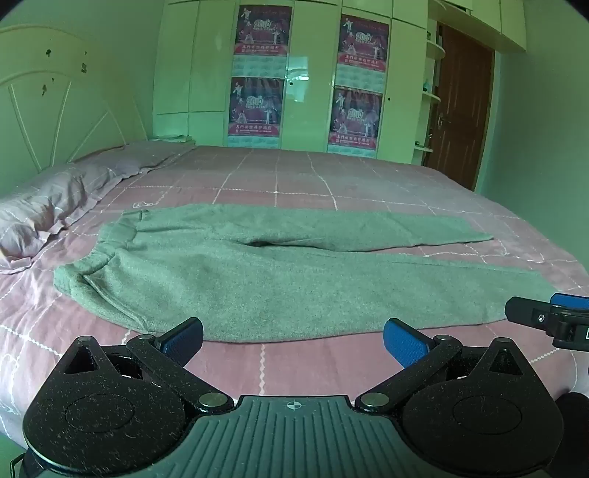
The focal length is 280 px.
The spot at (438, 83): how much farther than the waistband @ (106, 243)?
About 1.679 meters
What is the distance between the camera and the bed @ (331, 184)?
About 0.858 meters
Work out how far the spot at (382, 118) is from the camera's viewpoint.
About 1.914 meters
